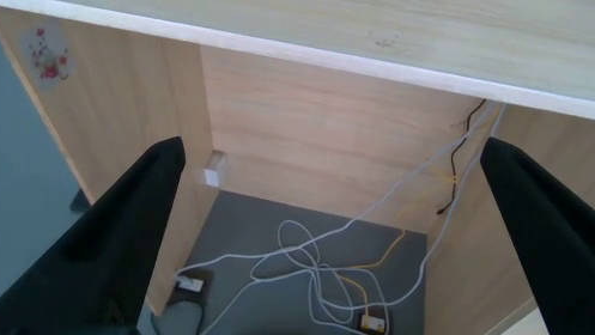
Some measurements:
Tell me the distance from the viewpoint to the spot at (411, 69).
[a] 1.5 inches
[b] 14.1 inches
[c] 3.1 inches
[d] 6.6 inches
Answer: b
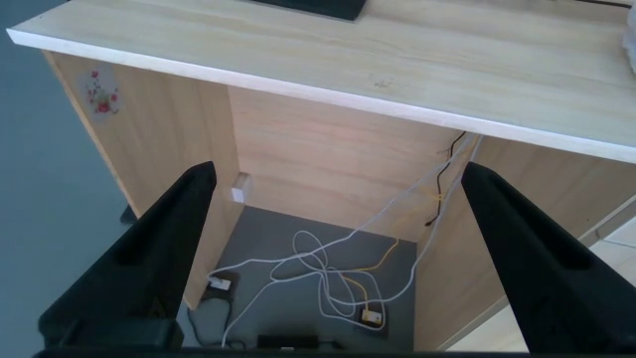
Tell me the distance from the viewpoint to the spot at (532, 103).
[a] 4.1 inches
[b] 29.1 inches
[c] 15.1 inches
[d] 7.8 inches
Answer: c
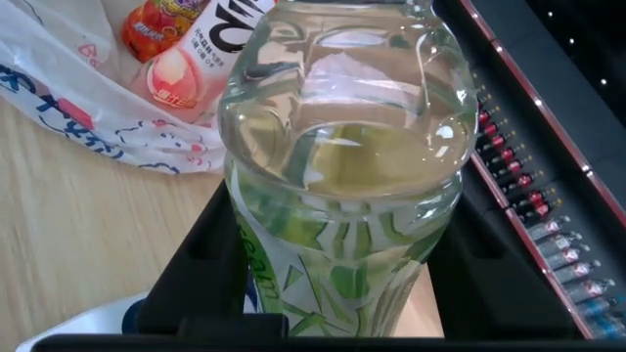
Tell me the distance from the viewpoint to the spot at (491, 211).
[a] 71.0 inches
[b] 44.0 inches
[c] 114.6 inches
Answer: a
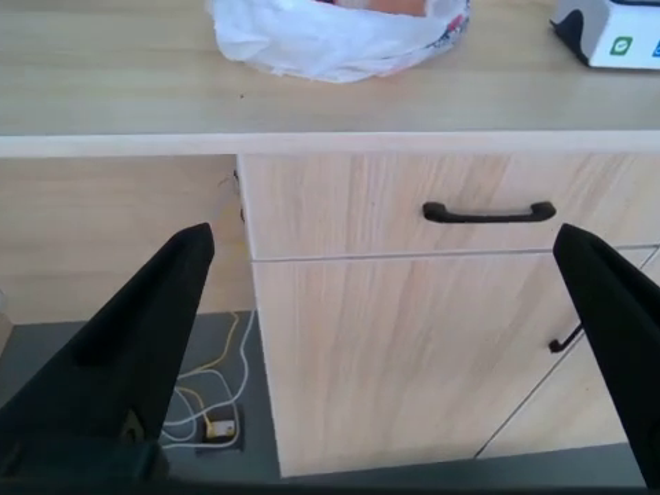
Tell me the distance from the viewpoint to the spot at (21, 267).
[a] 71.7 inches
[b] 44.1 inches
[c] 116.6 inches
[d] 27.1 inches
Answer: b
